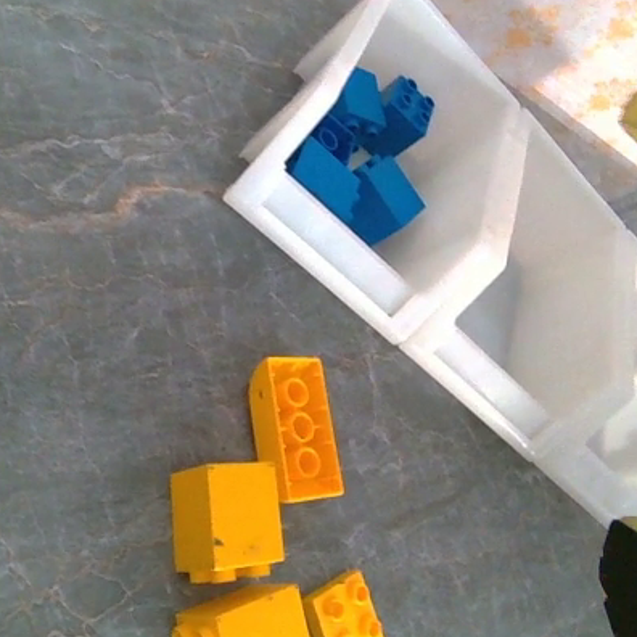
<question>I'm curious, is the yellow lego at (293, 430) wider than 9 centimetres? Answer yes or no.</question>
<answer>No.</answer>
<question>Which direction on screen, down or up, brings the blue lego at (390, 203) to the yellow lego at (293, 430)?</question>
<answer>Down.</answer>
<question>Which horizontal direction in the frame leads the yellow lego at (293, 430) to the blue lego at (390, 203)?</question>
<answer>Right.</answer>
